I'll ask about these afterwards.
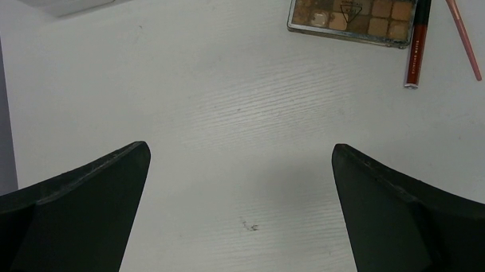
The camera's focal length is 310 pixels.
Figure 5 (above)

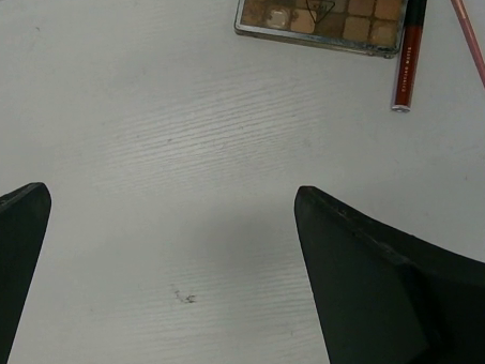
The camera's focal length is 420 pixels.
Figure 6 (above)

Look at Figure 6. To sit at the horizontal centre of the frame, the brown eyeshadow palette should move left.
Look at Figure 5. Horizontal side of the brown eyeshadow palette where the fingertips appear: left
